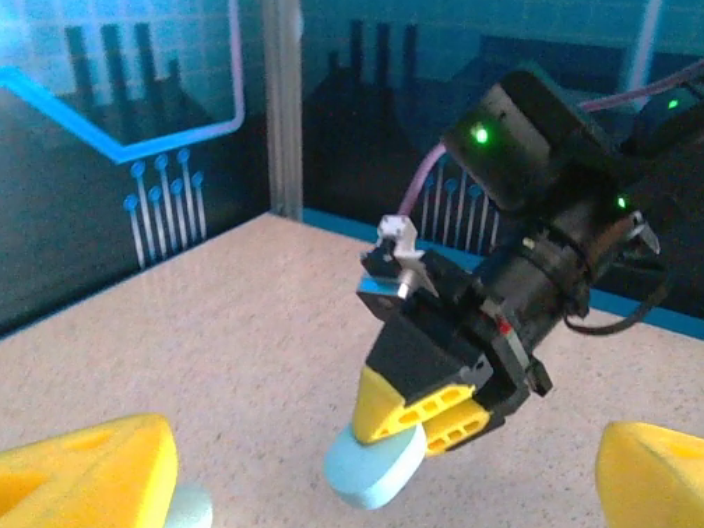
What is the distance between the camera and the point at column 133, row 64? 64.8 cm from the camera.
From the camera's point of view, which is nearer: the point at column 366, row 224 or the point at column 421, row 347? Should be the point at column 421, row 347.
Nearer to camera: the point at column 240, row 67, or the point at column 563, row 421? The point at column 563, row 421 is nearer the lens.
From the camera, how far is the point at column 246, row 301? Around 65.5 cm.
Tell me if the point at column 696, row 351 is nearer to the camera than 70 cm. Reply YES or NO. YES
Between the point at column 366, row 224 and the point at column 246, row 301, what's the distance? Somewhere around 29.1 cm.
